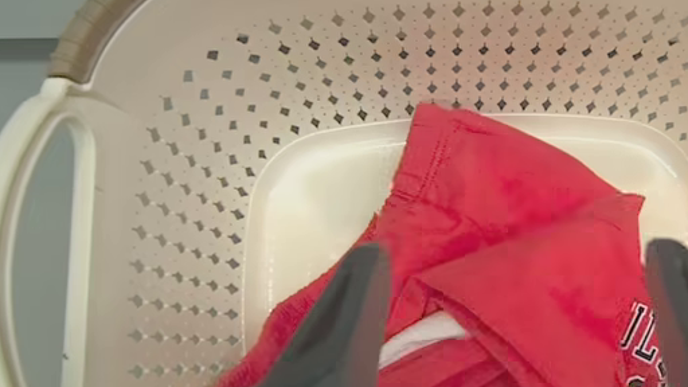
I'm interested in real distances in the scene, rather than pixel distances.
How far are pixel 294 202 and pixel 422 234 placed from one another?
0.252 feet

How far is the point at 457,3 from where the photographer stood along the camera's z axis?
235 millimetres

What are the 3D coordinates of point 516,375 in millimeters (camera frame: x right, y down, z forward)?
(56, 61, 216)

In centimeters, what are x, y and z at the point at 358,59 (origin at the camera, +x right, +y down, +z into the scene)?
(0.6, -5.3, 26.9)

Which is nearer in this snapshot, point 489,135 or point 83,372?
point 83,372

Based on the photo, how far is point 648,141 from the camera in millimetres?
295

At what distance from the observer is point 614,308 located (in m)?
0.226

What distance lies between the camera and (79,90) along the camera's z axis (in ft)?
0.669

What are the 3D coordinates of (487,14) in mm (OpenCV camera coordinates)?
(53, -67, 241)

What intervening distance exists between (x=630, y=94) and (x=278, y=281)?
0.179m

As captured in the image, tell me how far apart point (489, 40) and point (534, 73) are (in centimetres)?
3.3

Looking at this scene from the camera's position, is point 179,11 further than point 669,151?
No

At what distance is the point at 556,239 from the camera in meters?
0.231

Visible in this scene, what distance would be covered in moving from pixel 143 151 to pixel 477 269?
119 mm

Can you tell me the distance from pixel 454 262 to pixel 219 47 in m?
0.113

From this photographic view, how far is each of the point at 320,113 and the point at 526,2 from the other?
109mm

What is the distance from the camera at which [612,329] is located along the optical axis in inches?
8.95

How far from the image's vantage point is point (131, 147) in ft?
0.748

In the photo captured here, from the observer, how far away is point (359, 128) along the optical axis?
0.313 meters

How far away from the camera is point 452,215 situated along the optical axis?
26.7 centimetres
